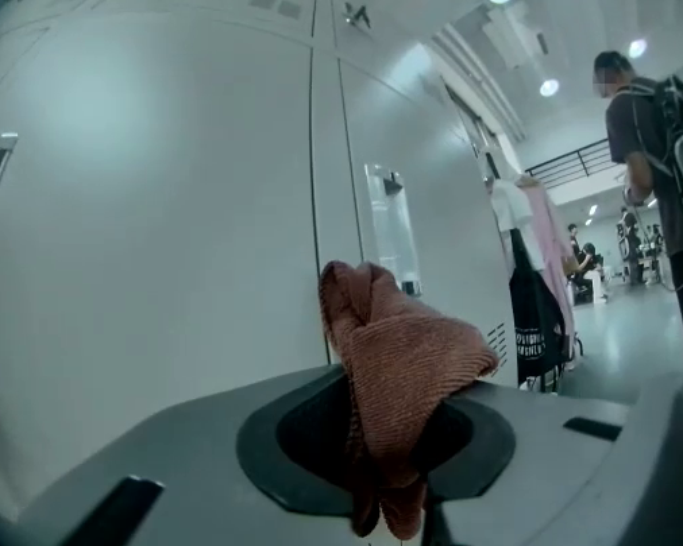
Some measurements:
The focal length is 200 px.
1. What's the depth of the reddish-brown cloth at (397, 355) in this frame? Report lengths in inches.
3 inches
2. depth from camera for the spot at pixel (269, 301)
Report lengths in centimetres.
10 centimetres
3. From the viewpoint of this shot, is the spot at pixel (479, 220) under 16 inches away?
Yes
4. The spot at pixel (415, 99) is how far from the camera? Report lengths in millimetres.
225 millimetres
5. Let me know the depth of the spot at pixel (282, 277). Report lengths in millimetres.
107 millimetres
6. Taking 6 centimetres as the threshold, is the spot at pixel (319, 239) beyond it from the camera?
Yes
